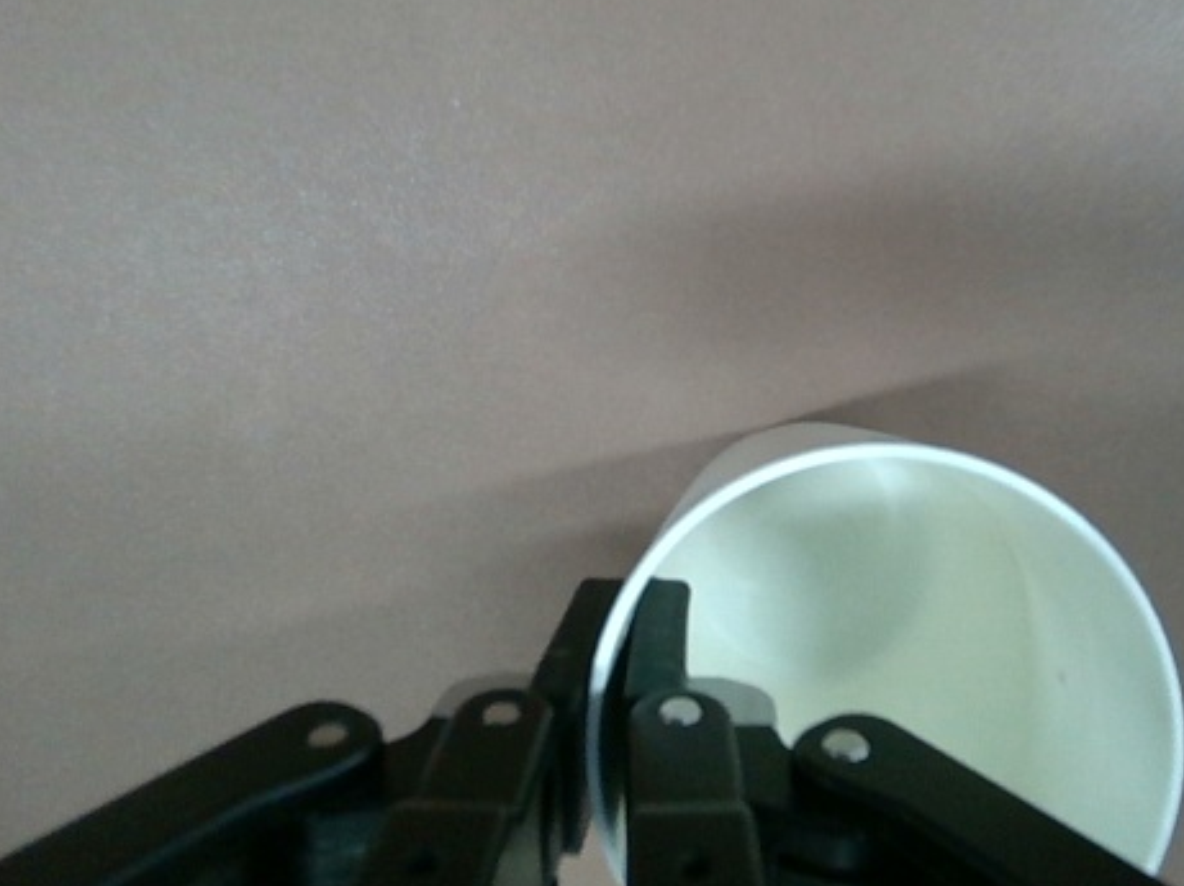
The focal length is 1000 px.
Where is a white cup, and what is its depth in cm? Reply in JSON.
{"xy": [897, 581], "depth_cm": 20.5}
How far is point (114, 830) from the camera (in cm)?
9.7
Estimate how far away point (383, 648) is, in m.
0.212
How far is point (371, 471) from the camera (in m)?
0.209
